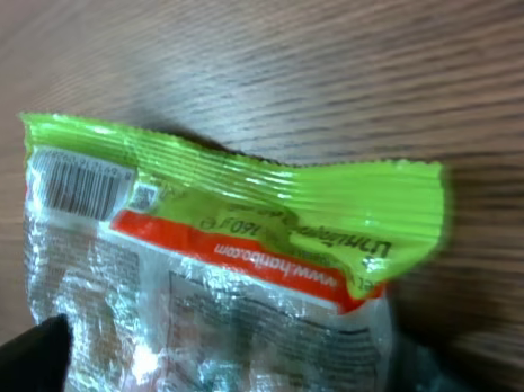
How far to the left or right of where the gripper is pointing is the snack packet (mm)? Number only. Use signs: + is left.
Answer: 3
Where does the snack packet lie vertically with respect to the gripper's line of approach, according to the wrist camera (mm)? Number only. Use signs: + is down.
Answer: -22
